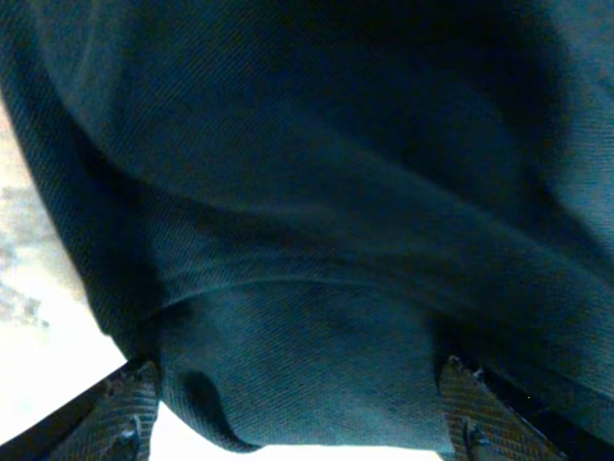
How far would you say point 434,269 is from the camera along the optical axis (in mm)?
102

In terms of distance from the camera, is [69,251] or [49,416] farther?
[69,251]

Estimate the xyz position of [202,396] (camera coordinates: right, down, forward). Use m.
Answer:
(-0.027, 0.043, 0.107)

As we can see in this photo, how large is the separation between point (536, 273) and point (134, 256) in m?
0.096

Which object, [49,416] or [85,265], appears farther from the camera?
[85,265]

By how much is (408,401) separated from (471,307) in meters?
0.029

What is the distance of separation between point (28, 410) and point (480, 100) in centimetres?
14.7

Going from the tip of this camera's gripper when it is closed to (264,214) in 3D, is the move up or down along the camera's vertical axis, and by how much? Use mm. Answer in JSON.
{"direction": "up", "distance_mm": 38}

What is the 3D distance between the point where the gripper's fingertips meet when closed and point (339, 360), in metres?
0.016

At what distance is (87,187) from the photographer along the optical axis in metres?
0.093

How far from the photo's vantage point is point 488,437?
0.078 meters

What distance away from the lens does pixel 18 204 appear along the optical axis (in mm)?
99

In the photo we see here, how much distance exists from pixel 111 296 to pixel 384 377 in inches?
2.74

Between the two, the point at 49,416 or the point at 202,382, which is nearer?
the point at 49,416

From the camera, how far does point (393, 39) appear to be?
93 mm

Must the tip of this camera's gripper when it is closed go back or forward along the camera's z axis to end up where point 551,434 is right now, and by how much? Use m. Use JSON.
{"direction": "back", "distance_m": 0.035}

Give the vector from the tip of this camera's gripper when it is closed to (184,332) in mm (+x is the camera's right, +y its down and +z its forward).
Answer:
(-29, -8, 10)

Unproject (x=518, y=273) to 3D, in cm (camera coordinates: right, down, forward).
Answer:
(5.0, 1.0, 9.9)

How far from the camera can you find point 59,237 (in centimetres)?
9.4

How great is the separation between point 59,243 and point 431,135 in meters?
0.095

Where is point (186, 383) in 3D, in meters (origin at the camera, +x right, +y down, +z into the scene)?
(-0.031, 0.039, 0.106)

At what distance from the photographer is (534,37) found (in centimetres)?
9.4

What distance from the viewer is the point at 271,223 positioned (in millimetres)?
100

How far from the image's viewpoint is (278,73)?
0.091 metres
